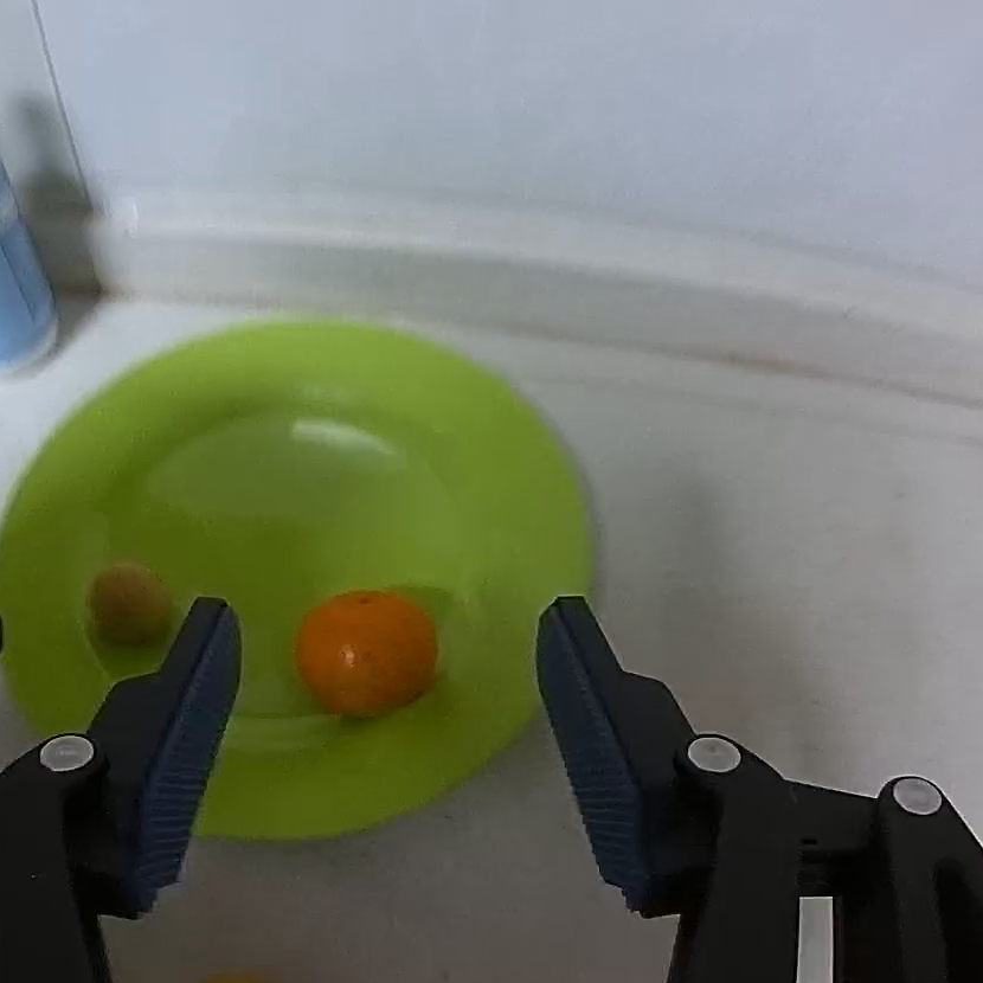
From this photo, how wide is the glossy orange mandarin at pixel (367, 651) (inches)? About 1.7 in.
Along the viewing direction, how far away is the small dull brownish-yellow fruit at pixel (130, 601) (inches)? It's 9.0 in away.
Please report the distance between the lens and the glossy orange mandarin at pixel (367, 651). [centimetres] About 20.1 cm from the camera.
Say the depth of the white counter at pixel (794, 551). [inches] The white counter at pixel (794, 551) sits about 10.1 in away.
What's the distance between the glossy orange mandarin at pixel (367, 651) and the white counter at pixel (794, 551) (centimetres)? Approximately 17.8 cm.
